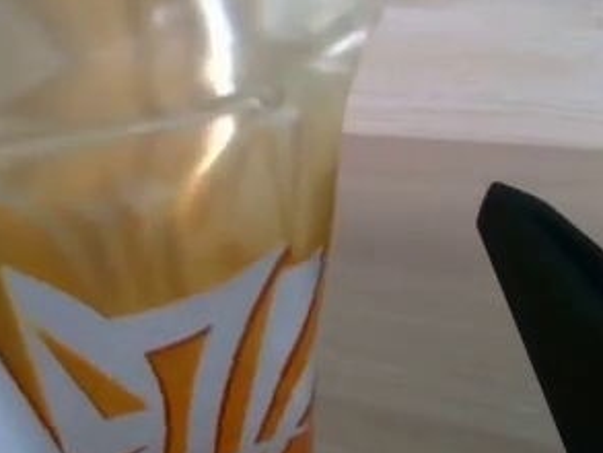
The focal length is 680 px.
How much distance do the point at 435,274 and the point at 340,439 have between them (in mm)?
95

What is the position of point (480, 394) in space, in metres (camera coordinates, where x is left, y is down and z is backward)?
(-0.058, 0.056, -0.237)

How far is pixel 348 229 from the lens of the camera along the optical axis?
1.055ft

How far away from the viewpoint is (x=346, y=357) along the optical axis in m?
0.252

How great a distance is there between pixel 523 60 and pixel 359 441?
0.235 meters

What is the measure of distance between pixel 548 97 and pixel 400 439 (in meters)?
0.228

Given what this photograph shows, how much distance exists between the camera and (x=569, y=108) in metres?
0.379

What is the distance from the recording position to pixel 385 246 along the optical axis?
309mm

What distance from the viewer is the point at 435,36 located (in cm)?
37.2

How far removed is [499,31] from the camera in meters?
0.367

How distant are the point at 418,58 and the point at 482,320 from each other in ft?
0.546

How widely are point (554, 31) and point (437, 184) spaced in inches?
3.77

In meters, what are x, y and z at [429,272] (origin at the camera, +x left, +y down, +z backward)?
(-0.051, 0.019, -0.291)

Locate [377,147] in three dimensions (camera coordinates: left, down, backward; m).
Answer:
(-0.040, -0.044, -0.384)

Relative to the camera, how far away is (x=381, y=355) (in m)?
0.252

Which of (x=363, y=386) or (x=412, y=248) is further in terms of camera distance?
(x=412, y=248)

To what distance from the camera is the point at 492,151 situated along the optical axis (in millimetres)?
381

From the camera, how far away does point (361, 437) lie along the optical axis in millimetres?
222

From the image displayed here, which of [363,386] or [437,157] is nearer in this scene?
[363,386]

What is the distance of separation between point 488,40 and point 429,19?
0.104 ft
